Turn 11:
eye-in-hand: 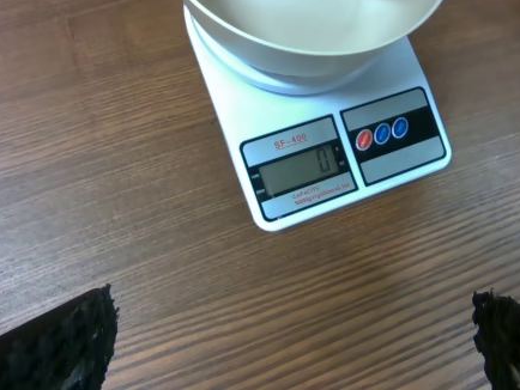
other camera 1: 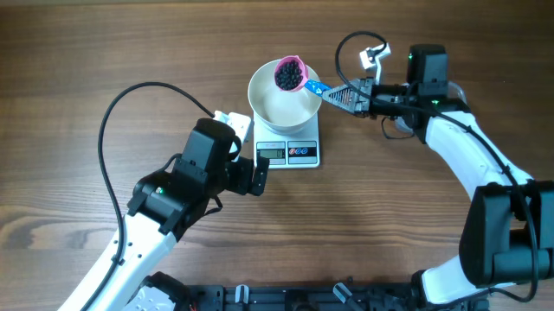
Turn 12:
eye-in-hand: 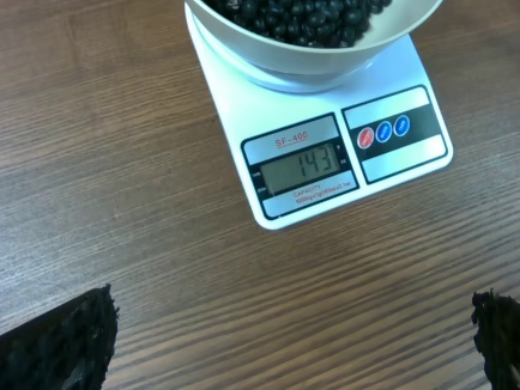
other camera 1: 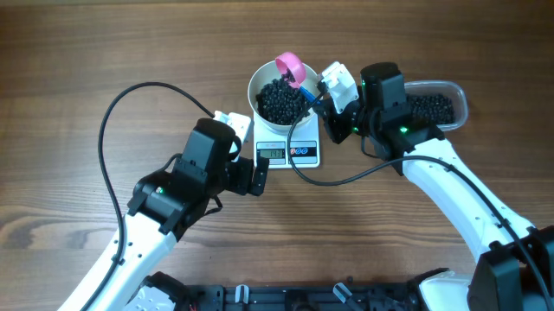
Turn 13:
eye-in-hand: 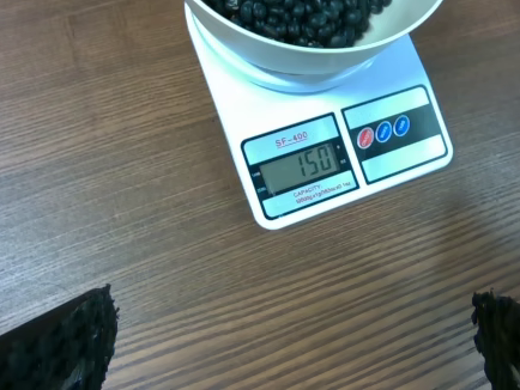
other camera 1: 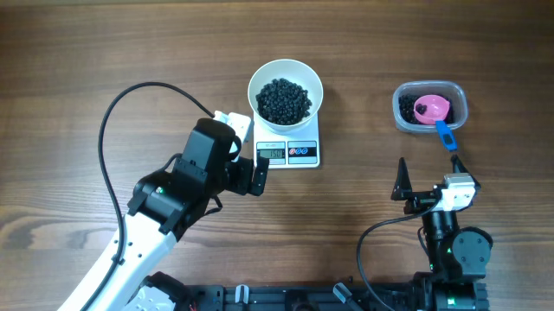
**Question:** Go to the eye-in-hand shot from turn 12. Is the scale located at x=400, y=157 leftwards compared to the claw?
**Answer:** no

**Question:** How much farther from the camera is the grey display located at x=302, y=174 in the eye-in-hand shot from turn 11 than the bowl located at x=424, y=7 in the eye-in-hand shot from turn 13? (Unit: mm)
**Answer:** 52 millimeters

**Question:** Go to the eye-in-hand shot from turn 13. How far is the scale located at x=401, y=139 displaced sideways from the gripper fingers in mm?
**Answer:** 69 millimeters right

